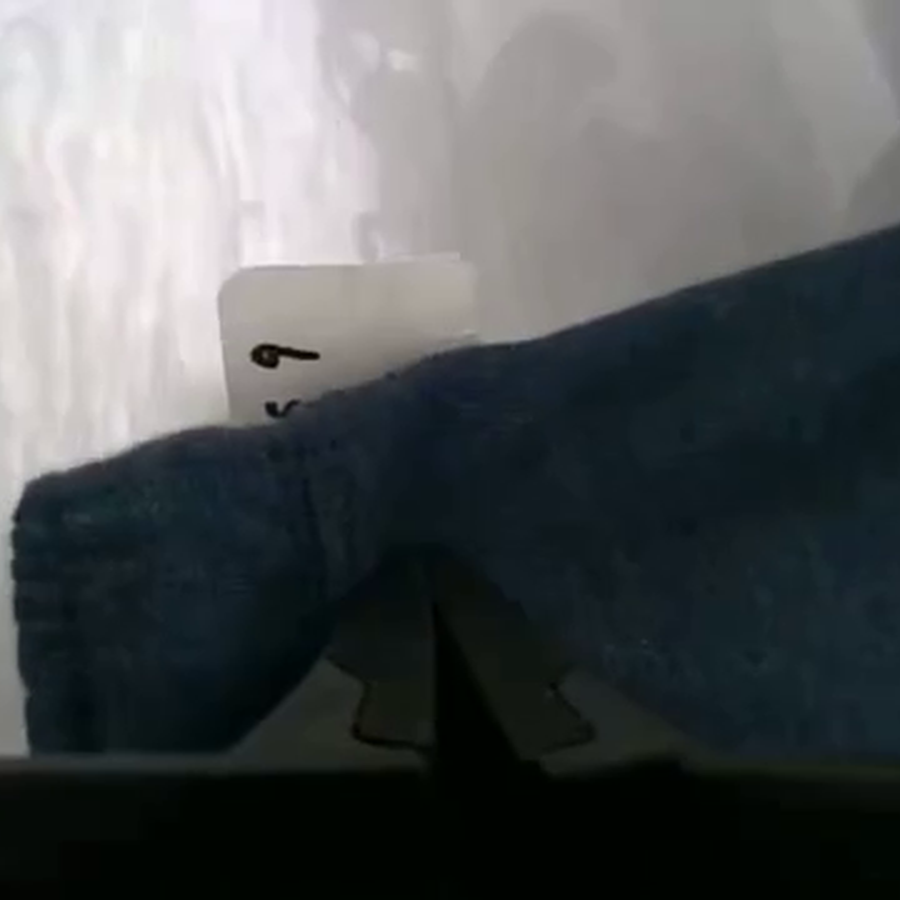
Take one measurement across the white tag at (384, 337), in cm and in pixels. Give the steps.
Physical span ≈ 4.4 cm
Opposite edges: (224, 346), (476, 332)
Span in the image = √((476 - 224)² + (346 - 332)²) = 252 px
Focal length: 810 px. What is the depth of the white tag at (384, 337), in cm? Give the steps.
Distance = focal length × physical span / span in the image = 810 × 4.4 / 252 = 14.1 cm
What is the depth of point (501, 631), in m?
0.080
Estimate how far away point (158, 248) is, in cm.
13.9
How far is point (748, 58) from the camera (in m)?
0.163
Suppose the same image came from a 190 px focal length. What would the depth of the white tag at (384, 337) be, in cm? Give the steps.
Distance = focal length × physical span / span in the image = 190 × 4.4 / 252 = 3.3 cm
